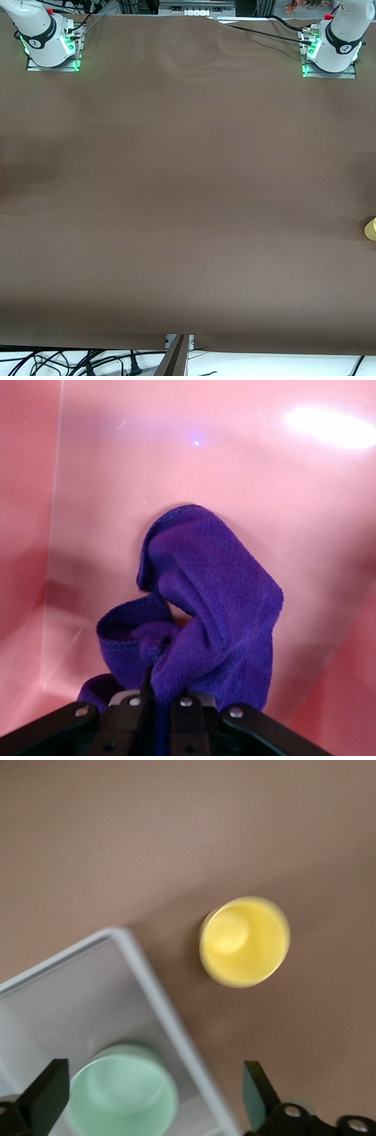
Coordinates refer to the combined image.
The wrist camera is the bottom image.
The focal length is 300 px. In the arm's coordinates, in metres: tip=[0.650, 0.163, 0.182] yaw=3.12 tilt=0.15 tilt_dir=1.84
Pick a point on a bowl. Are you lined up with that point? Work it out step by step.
Bowl: pixel (124, 1098)
Going straight down, the gripper lands at: (160, 967)
Gap right in the picture ≈ -0.050 m
Gap up in the picture ≈ -0.169 m
Picture right, in the arm's axes = (cos(yaw), sin(yaw)) = (cos(3.12), sin(3.12)) = (-1.000, 0.022)
Picture up, in the arm's axes = (-sin(yaw), cos(yaw)) = (-0.022, -1.000)
Move = gap right · picture right + gap up · picture up = -0.050 · (-1.000, 0.022) + (-0.169) · (-0.022, -1.000) = (0.054, 0.168) m
New position = tip + move = (0.650, 0.163) + (0.054, 0.168) = (0.704, 0.331) m
Length of the move = √(0.054² + 0.168²) = 0.176 m
Lined up (within 0.02 m)? 0.176 ≥ 0.02, so no
